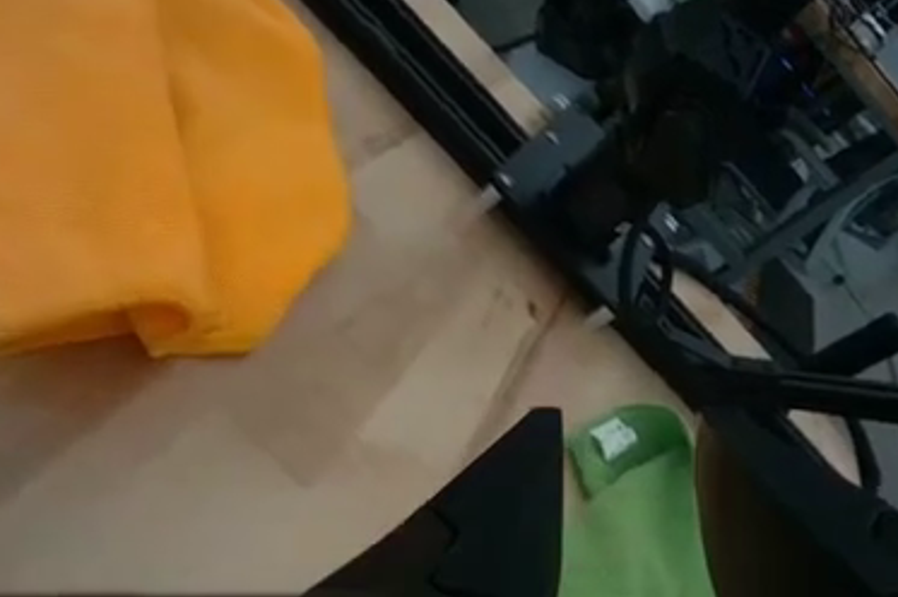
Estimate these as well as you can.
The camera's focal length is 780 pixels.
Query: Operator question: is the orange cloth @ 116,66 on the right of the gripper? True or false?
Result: False.
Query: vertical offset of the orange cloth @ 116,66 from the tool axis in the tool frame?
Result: Move 4.2 cm up.
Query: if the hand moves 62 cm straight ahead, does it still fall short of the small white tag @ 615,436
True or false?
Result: False.
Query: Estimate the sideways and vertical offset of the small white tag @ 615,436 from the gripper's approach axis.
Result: Move 1.7 cm right and 15.9 cm down.
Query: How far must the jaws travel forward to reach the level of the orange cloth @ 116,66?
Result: Close to 22.5 cm.
